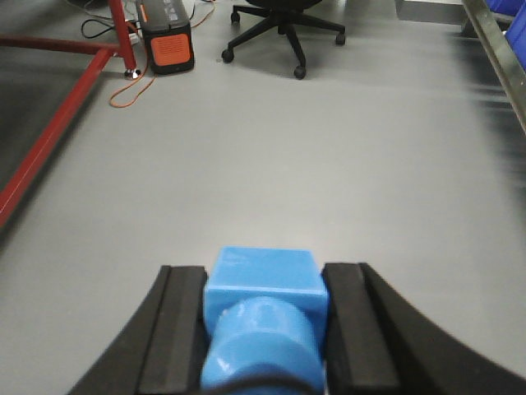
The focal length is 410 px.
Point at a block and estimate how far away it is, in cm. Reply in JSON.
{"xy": [261, 284], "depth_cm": 10.6}
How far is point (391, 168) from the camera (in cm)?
159.6
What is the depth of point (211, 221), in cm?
142.2
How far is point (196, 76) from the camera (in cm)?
194.7
